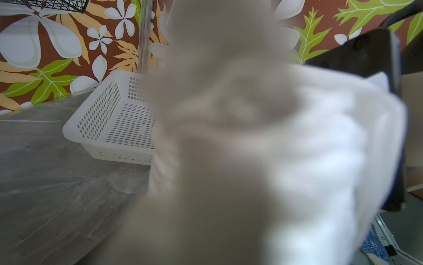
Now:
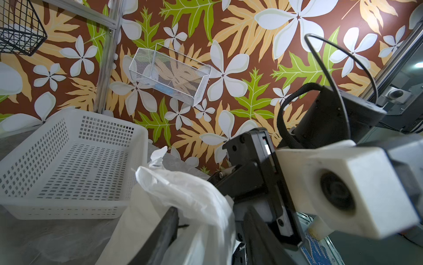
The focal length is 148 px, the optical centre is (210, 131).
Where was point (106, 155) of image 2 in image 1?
[151, 114]
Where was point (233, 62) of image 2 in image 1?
[284, 4]
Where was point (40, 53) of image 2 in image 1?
[89, 15]
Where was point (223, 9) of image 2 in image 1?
out of view
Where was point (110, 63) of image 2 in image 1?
[147, 23]
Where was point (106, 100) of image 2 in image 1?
[146, 64]
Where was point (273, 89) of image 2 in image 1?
[336, 36]
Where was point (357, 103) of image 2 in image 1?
moved
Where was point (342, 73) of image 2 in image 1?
out of view
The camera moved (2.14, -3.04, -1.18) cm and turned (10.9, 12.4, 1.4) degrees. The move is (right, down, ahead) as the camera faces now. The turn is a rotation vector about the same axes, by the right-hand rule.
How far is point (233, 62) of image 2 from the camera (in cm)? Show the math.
Same point in image 1: (284, 4)
Lens distortion: small, but non-square pixels can throw off triangulation
Depth ≈ 60.2 cm
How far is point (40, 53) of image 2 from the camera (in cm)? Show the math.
Same point in image 1: (89, 15)
Lens distortion: small, but non-square pixels can throw off triangulation
Depth ≈ 45.1 cm
